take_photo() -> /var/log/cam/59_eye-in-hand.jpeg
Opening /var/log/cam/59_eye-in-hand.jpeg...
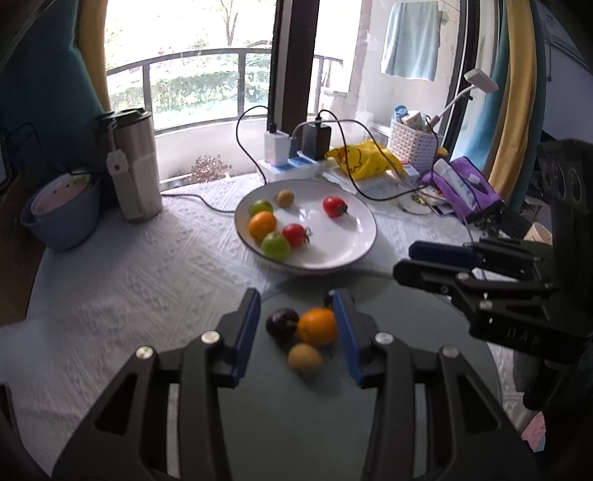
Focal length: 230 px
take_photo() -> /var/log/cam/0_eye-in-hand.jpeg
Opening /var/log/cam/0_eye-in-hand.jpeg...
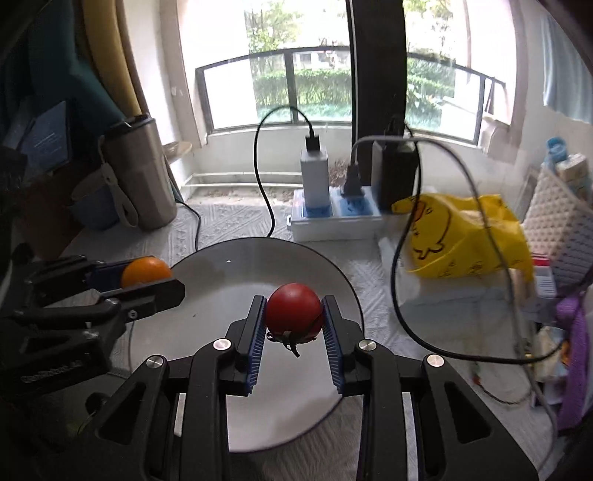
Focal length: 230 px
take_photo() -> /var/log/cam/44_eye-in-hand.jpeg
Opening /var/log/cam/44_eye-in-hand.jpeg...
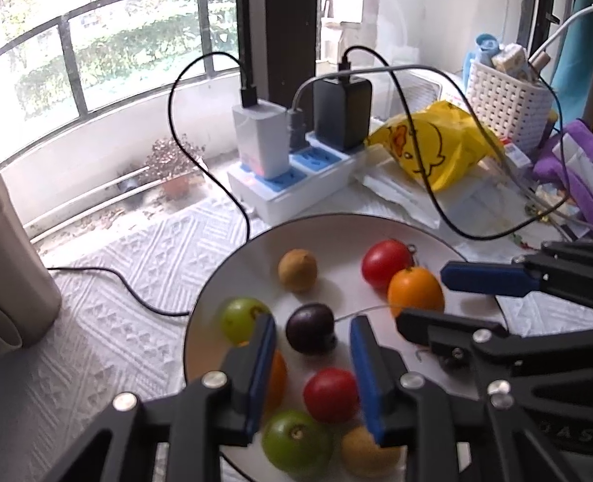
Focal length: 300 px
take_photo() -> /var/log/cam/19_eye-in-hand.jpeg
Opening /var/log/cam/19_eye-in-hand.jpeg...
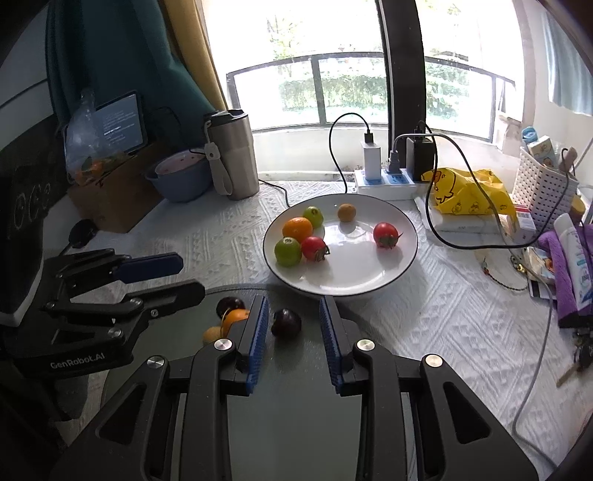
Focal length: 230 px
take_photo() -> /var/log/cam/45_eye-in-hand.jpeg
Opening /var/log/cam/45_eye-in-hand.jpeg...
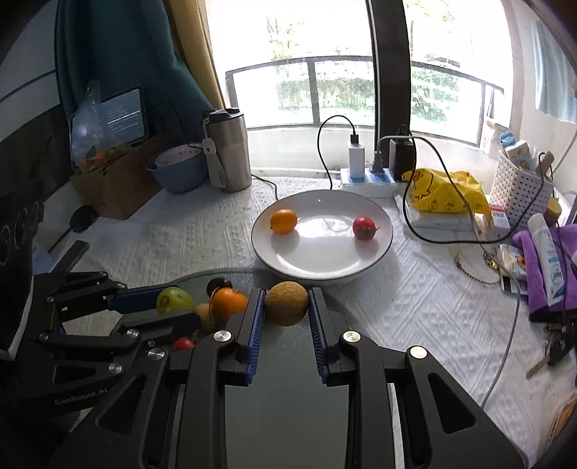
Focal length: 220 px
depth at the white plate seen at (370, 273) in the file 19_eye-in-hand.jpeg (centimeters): 23
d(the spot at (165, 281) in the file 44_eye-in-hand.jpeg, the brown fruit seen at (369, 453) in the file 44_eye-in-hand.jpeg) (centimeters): 17
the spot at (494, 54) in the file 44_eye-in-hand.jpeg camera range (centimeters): 24
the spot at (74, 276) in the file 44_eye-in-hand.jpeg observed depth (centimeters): 21
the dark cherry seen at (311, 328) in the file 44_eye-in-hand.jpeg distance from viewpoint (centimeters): 14
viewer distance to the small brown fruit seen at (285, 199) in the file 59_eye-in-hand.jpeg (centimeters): 32
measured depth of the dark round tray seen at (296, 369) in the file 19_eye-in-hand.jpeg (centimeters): 17
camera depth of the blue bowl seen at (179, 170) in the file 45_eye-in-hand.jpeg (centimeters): 41
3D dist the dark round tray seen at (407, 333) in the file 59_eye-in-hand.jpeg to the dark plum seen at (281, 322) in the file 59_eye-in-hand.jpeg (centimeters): 13
